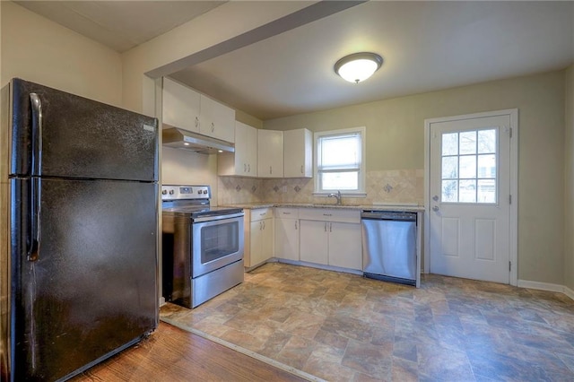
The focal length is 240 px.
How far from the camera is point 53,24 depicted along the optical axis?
1.81 meters

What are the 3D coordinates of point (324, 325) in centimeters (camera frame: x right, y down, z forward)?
(30, 109, 198)

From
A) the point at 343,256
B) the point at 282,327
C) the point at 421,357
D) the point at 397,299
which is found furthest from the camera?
the point at 343,256

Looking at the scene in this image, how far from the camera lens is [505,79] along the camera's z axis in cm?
280

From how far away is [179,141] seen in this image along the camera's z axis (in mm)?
2408

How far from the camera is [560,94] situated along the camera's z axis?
8.48 feet

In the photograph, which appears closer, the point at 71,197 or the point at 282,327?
the point at 71,197

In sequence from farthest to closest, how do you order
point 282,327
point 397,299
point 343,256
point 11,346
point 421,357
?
point 343,256
point 397,299
point 282,327
point 421,357
point 11,346

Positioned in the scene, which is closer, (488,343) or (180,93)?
(488,343)

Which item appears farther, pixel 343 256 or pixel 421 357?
pixel 343 256

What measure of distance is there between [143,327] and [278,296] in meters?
1.22

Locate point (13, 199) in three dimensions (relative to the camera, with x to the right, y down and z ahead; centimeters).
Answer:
(-134, 4, 119)

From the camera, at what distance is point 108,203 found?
152 cm

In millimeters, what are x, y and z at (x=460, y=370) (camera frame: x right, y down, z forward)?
(1059, 1097, 1481)

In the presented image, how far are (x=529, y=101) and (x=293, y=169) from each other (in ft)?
9.54

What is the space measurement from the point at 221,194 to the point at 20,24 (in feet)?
7.65

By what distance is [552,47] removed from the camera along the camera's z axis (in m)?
2.17

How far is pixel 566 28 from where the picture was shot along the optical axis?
75.5 inches

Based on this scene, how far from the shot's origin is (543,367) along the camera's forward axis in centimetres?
151

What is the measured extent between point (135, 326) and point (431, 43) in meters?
3.22

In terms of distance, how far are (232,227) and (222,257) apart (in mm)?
340

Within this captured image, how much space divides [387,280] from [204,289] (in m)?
2.09

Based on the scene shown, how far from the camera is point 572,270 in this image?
245 cm
